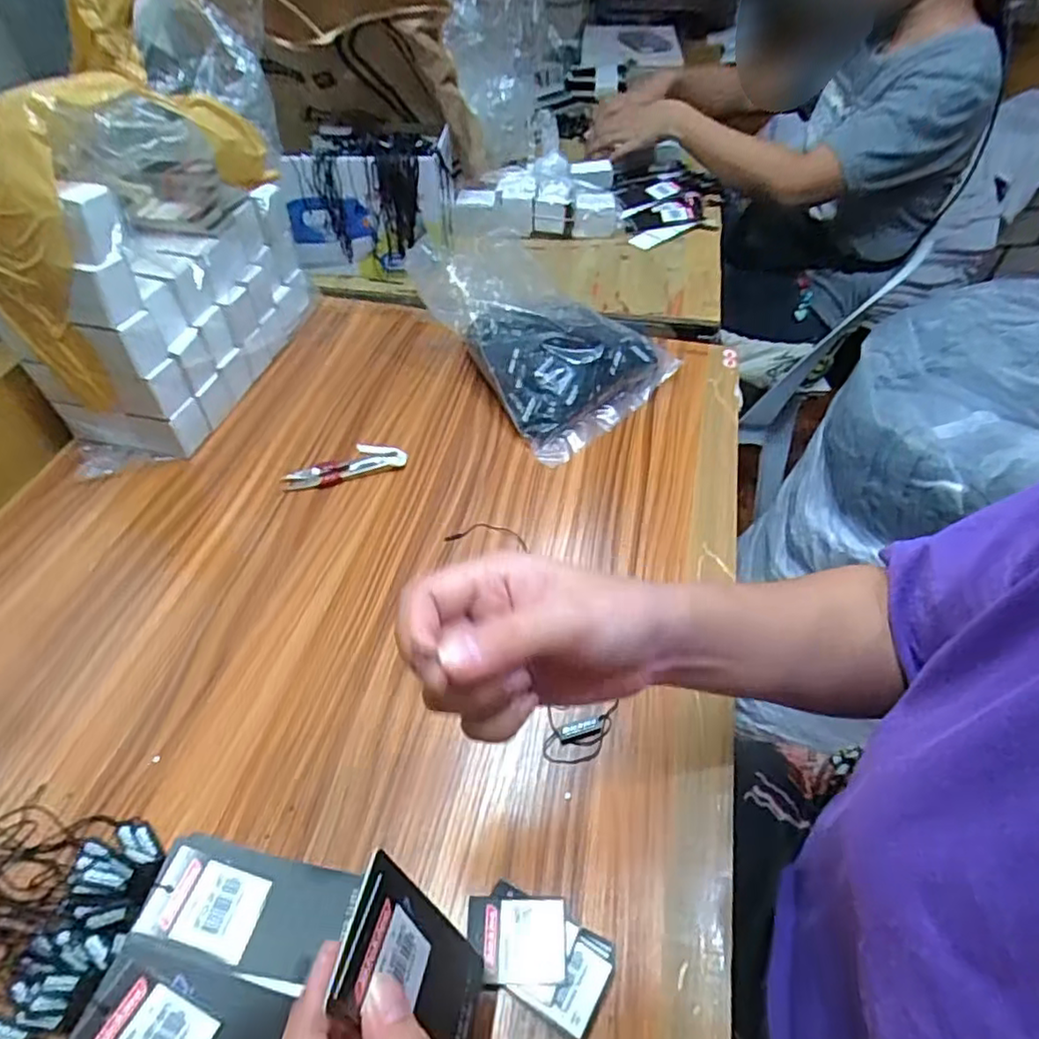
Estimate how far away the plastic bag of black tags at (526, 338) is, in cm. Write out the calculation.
Opposite edges: (422, 239), (580, 449)
Actual size ~ 27.2 cm
Size in pixels = sqrt((580 - 422)**2 + (449 - 239)**2) = 263 px
Focal length ~ 630 px
Distance = focal length * actual size / size in pixels = 630 * 27.2 / 263 = 65.2 cm
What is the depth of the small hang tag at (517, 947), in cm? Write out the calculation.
Opposite edges: (468, 938), (567, 938)
Actual size ~ 5.1 cm
Size in pixels = 567 - 468 = 99 px
Distance = focal length * actual size / size in pixels = 630 * 5.1 / 99 = 32.5 cm
